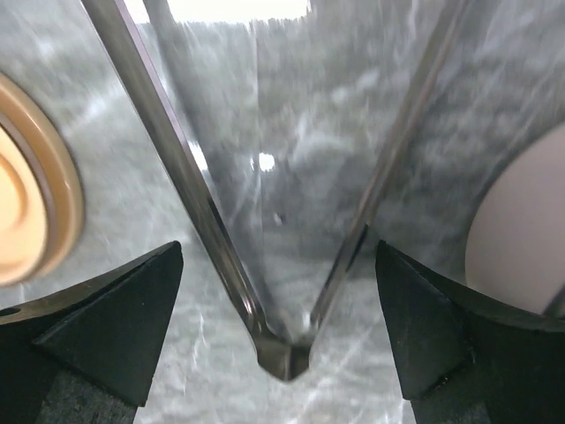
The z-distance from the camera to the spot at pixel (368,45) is 11.6 cm.
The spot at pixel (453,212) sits 13.7 cm from the camera.
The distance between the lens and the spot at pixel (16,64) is 13.6 cm.
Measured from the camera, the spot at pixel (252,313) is 17.5 cm away.
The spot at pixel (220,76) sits 12.7 cm from the camera.
